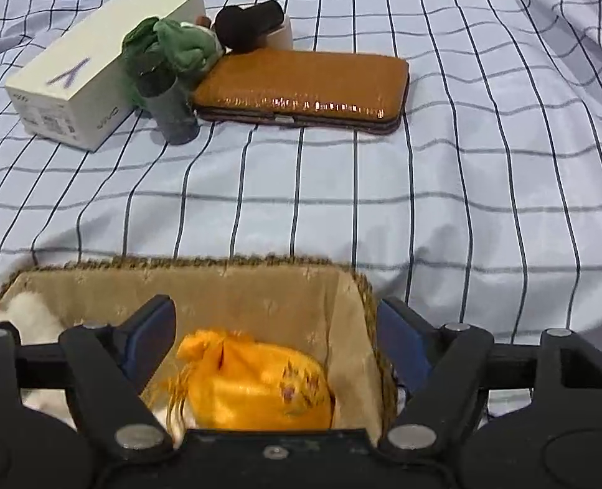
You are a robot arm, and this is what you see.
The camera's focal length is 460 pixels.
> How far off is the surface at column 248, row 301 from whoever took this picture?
About 26.7 cm.
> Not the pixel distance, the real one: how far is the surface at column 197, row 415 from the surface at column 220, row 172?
About 15.0 cm.
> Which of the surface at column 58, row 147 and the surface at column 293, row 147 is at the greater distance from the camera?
The surface at column 58, row 147.
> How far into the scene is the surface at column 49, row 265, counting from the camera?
About 28.0 cm.
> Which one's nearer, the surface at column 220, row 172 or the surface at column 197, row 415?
The surface at column 197, row 415.
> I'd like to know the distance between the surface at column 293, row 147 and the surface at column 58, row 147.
About 20.8 cm.
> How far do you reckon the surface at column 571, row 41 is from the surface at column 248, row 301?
About 33.2 cm.
